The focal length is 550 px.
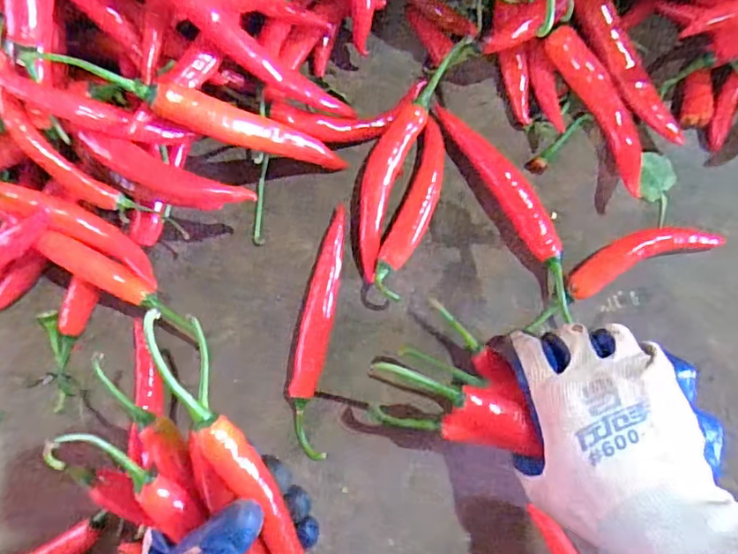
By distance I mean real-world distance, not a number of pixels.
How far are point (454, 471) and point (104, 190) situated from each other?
0.29 m

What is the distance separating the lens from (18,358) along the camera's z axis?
37.8 centimetres

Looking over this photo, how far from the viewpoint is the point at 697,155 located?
0.38 meters

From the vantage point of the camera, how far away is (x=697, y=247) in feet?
1.19

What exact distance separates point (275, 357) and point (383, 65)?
0.22 metres

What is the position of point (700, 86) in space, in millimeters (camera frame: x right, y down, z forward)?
(218, -126, 367)

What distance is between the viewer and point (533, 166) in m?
0.38

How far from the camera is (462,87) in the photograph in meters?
0.39

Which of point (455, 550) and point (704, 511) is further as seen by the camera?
point (455, 550)

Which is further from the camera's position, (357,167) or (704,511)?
(357,167)

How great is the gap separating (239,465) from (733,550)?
22.4 centimetres

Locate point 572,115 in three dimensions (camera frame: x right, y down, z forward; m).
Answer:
(0.139, -0.111, 0.379)

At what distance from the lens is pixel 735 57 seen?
1.166ft

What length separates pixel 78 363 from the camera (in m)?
0.38

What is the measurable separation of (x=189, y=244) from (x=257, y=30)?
0.15m

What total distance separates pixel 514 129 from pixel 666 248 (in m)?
0.13

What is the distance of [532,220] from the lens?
36.2 centimetres

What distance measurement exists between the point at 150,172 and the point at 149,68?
6.2 centimetres

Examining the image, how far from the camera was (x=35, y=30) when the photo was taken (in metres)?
0.30

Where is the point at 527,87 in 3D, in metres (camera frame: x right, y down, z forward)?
(0.109, -0.130, 0.379)
